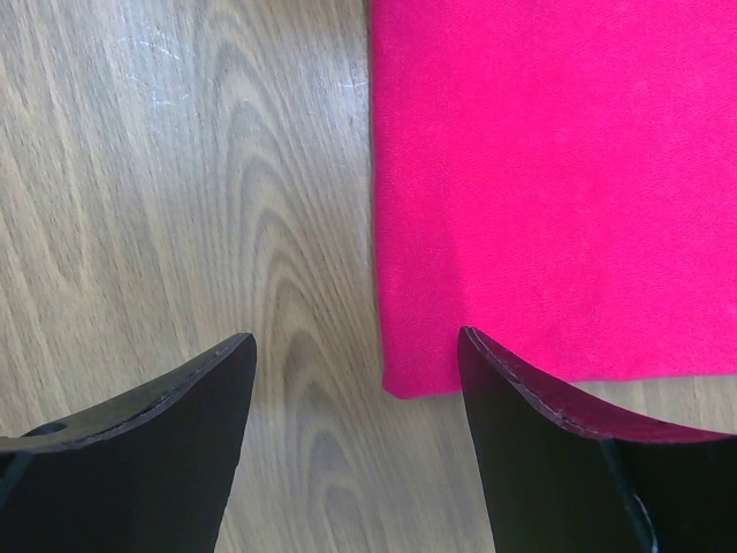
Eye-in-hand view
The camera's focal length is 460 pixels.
So how far away from us is point 187,83 in this picture?
Approx. 0.162 m
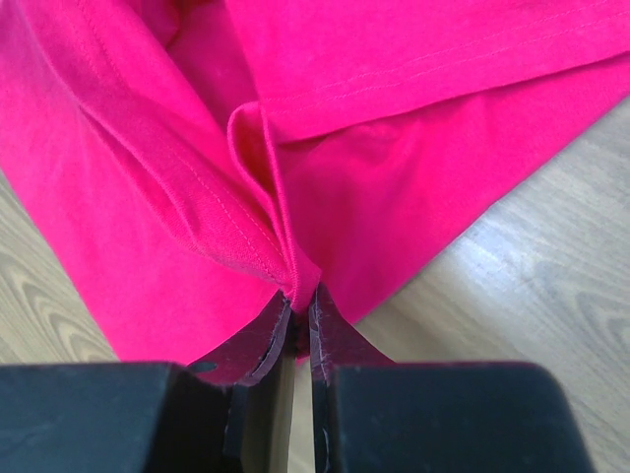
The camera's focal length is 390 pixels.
So how far away from us is point 238,139 in this picture?
Approx. 0.141 m
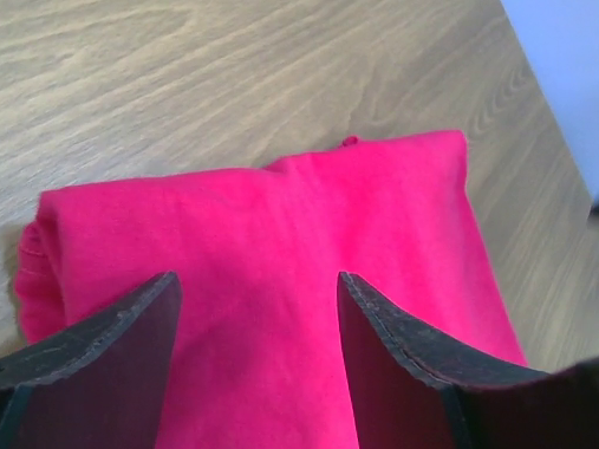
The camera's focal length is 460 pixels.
So how far away from us is point 536,209 in this picture?
Approx. 0.424 m
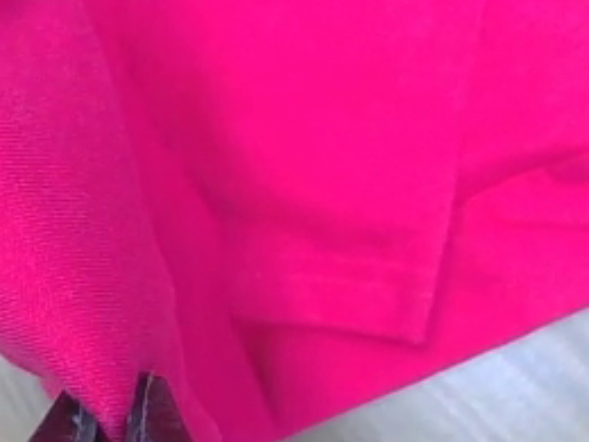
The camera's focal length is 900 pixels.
So how far away from us is point 318,107 in this picture?
Approx. 0.292 m
